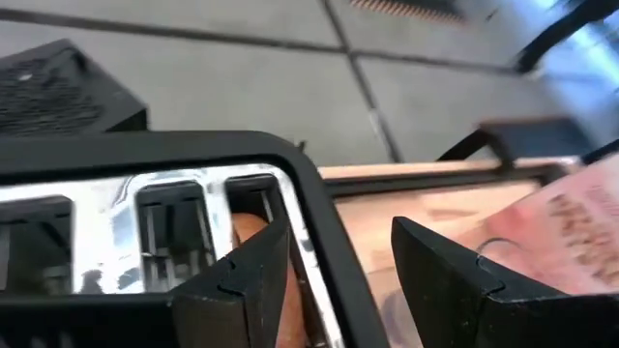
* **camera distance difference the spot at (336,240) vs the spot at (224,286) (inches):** 4.7
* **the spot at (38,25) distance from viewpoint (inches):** 49.7
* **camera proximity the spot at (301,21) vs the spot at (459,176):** spot at (459,176)
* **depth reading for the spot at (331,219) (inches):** 7.3
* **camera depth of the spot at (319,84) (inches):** 69.5
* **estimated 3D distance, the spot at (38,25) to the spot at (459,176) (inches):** 65.7
